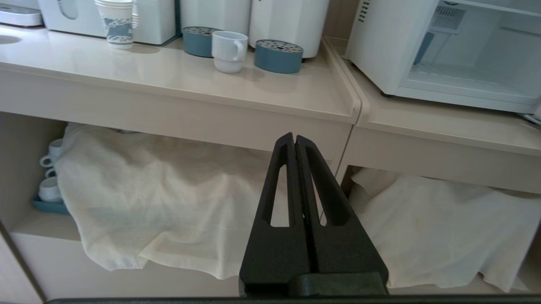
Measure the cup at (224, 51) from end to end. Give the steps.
Real size ≈ 7.6 cm
Edge pixels: (211, 51), (246, 53)
Size in the image = √((246 - 211)² + (53 - 51)²) = 35 px
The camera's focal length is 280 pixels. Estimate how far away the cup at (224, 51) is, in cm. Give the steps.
Distance from the camera = focal length · real size / size in the image = 280 · 7.6 / 35 = 60.8 cm
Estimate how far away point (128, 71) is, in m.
0.532
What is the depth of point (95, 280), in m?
0.868
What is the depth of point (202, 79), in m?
0.555
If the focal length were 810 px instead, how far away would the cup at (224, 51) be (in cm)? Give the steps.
Distance from the camera = focal length · real size / size in the image = 810 · 7.6 / 35 = 175.9 cm
